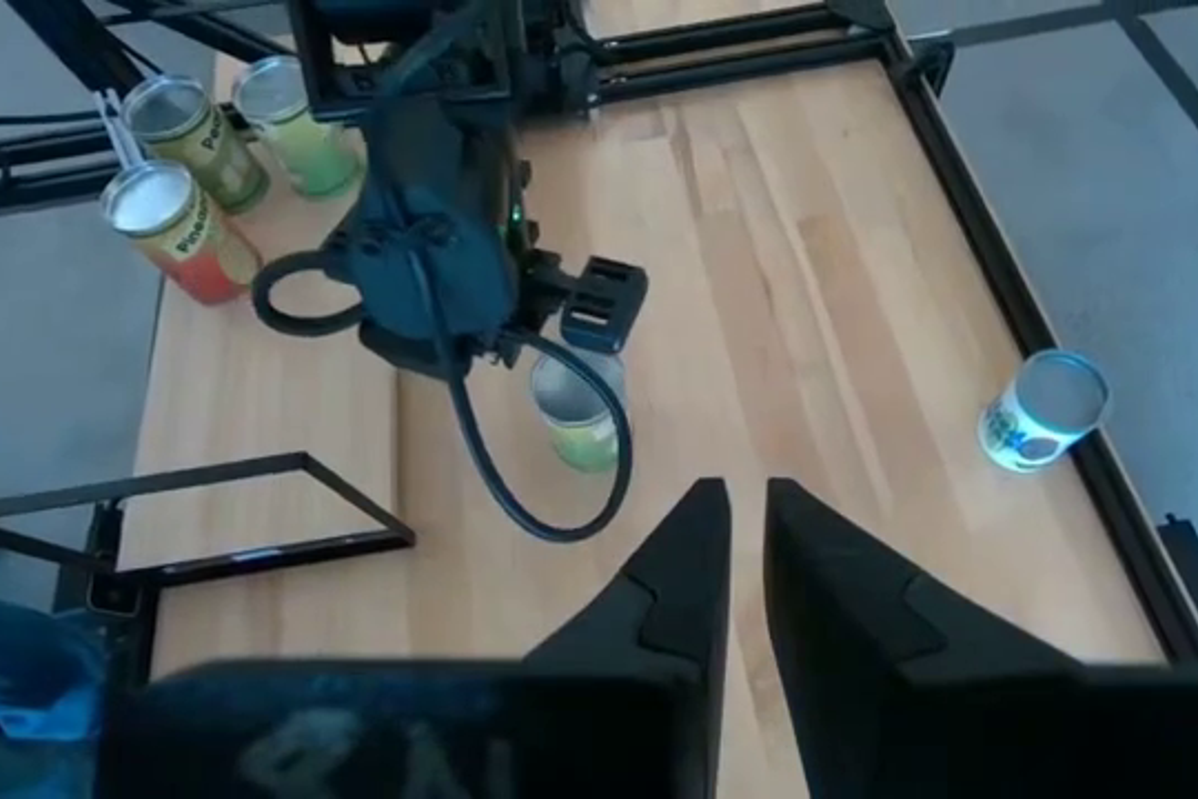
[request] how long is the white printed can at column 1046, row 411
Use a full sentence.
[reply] The longest measurement of the white printed can at column 1046, row 411 is around 0.100 meters.
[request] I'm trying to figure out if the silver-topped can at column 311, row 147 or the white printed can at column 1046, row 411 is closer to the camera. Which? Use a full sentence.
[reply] Checking the silver-topped can at column 311, row 147 against the white printed can at column 1046, row 411, the one with less depth is the white printed can.
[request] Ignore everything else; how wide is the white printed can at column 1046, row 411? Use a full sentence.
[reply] Measured across, the white printed can at column 1046, row 411 comes to 0.057 meters.
